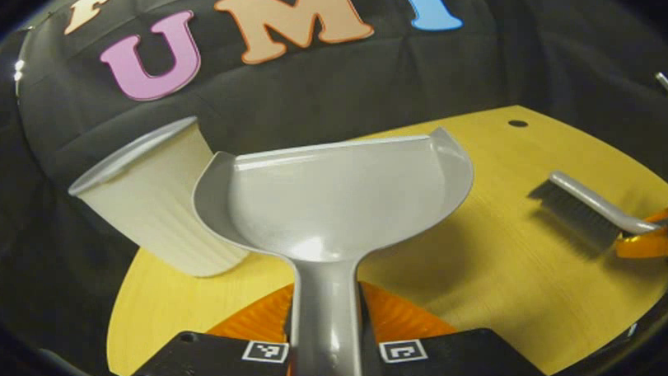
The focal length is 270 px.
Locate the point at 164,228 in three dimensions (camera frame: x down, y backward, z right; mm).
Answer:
(56, -269, -206)

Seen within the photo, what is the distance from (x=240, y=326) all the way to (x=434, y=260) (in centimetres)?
26.2

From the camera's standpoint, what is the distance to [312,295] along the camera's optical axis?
0.11m

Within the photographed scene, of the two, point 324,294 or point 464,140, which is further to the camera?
point 464,140

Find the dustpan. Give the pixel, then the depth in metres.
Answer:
[333,204], 0.189 metres

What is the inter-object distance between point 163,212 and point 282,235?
0.18 meters

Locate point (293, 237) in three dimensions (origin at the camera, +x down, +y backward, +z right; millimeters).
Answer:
(39, -176, -28)

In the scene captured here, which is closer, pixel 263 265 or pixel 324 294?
pixel 324 294

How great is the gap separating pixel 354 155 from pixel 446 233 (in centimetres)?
20.2

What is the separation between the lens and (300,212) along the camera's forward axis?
0.19m

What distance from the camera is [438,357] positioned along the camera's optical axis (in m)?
0.06

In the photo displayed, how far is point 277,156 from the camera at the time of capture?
0.725 feet

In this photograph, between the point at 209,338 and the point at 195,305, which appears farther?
the point at 195,305

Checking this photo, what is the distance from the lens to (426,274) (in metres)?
0.28

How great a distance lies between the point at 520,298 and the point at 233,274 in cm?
37.8

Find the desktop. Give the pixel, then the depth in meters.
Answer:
(531,282), 0.213 meters

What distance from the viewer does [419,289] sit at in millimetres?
263

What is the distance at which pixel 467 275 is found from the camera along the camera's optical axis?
25.6cm

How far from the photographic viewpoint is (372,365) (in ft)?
0.21
